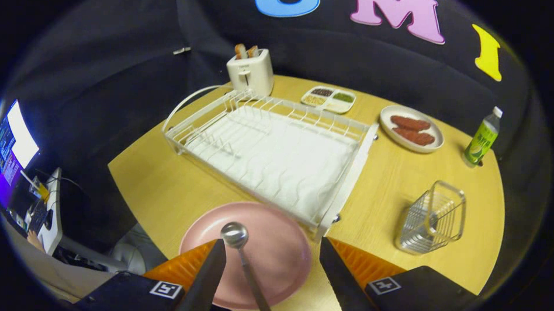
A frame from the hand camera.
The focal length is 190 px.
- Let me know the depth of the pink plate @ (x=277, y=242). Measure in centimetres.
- 25.0 centimetres
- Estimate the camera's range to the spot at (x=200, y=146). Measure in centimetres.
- 44.8 centimetres
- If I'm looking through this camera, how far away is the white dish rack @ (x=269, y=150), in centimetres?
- 40.6 centimetres
